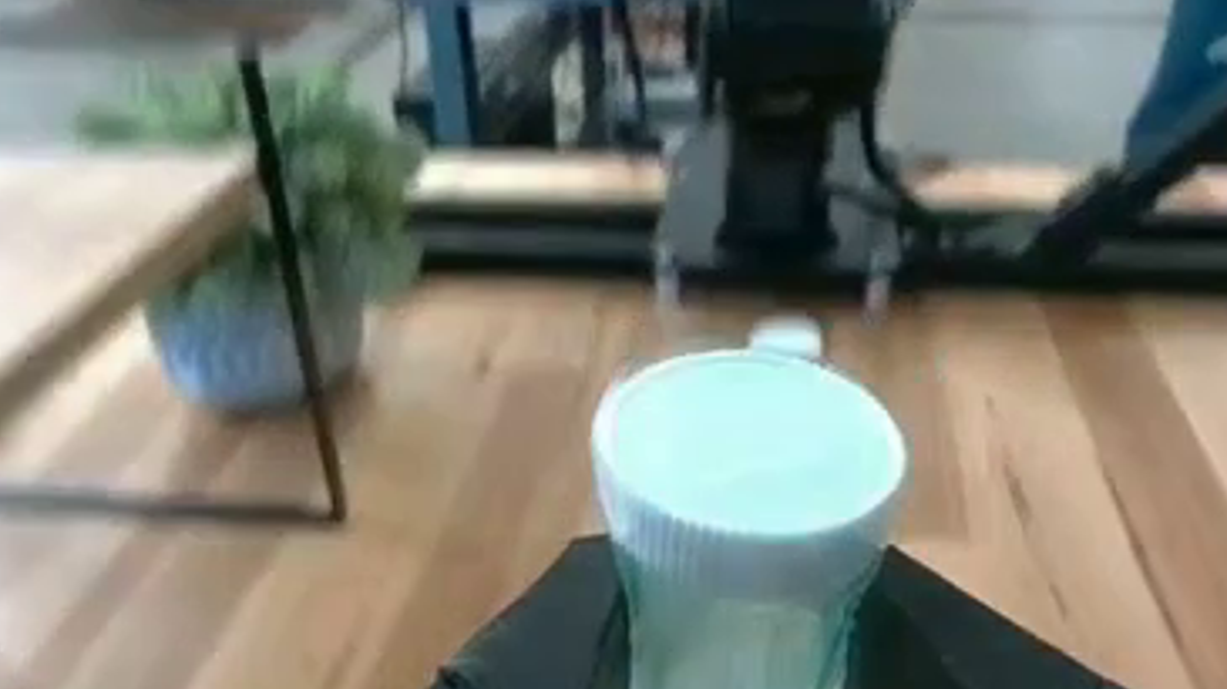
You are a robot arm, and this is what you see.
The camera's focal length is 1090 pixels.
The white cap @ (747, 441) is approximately 1.0 in in width.
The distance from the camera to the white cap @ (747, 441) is 3.7 in.
